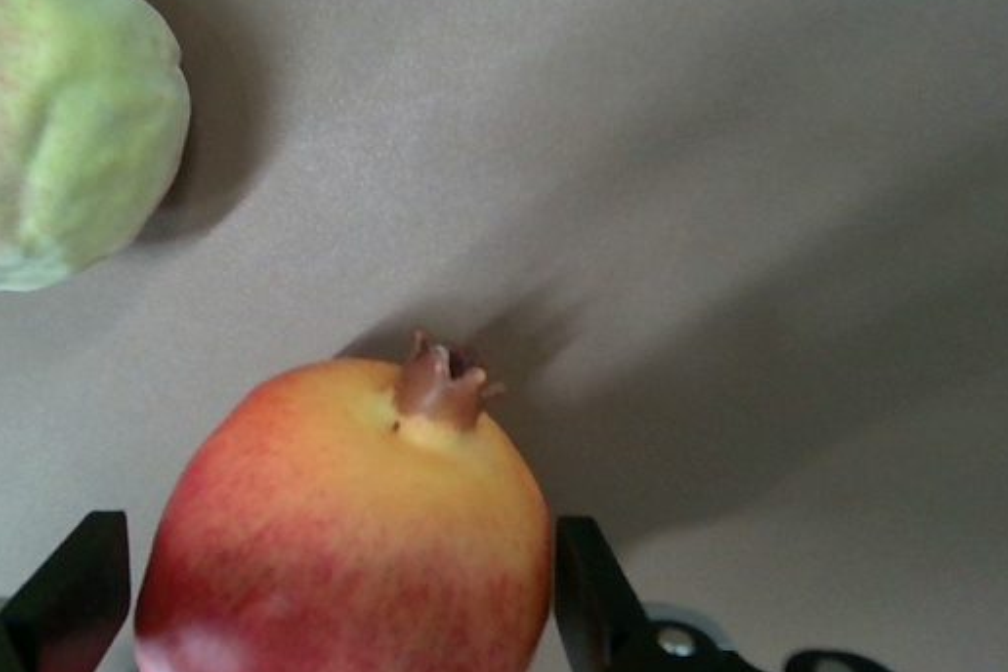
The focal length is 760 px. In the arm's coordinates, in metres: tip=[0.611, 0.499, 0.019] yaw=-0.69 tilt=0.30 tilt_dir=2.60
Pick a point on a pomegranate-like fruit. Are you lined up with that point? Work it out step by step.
Pomegranate-like fruit: at (348, 559)
Where the gripper would land: (349, 534)
Gap right in the image ≈ 0.016 m
Gap up in the image ≈ 0.020 m (as if seen from straight overhead; perspective puts the point's pixel below the landing spot)
Image right, in the arm's axes = (cos(yaw), sin(yaw)) = (cos(-0.69), sin(-0.69)) = (0.771, -0.637)
Image up, in the arm's axes = (-sin(yaw), cos(yaw)) = (0.637, 0.771)
Move = gap right × image right + gap up × image up = 0.016 × (0.771, -0.637) + 0.020 × (0.637, 0.771) = (0.025, 0.005) m
New position = tip + move = (0.611, 0.499) + (0.025, 0.005) = (0.636, 0.504) m
Length of the move = √(0.025² + 0.005²) = 0.025 m
Lined up (within 0.02 m)? 0.025 ≥ 0.02, so no
